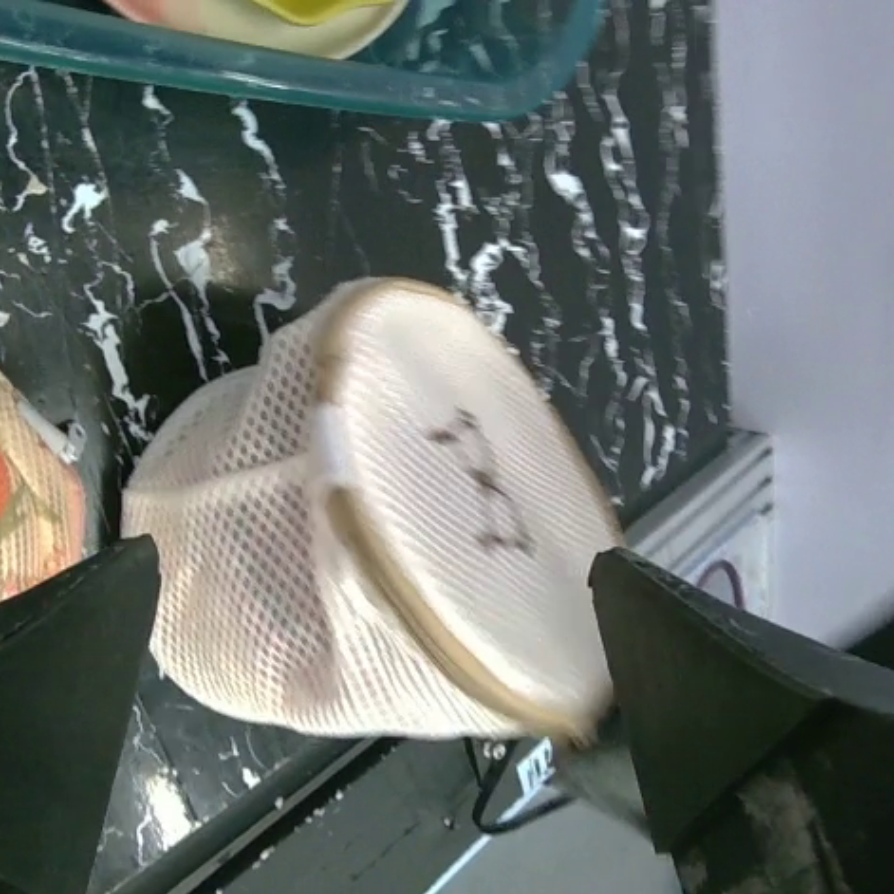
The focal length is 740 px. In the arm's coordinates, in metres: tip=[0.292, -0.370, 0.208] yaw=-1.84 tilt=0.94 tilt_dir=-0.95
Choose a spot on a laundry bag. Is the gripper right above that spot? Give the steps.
Laundry bag: at (386, 553)
Going straight down, the gripper lands at: (72, 440)
Offset right in the picture ≈ 0.037 m
Offset up in the picture ≈ -0.017 m
Picture right, in the arm's axes = (cos(yaw), sin(yaw)) = (cos(-1.84), sin(-1.84)) = (-0.266, -0.964)
Picture up, in the arm's axes = (-sin(yaw), cos(yaw)) = (0.964, -0.266)
Move = offset right × picture right + offset up × picture up = 0.037 × (-0.266, -0.964) + (-0.017) × (0.964, -0.266) = (-0.026, -0.031) m
Target = tip + move = (0.292, -0.370) + (-0.026, -0.031) = (0.266, -0.401) m
Distance to move = √((-0.026)² + (-0.031)²) = 0.040 m
Lined up (within 0.02 m)? 0.040 ≥ 0.02, so no
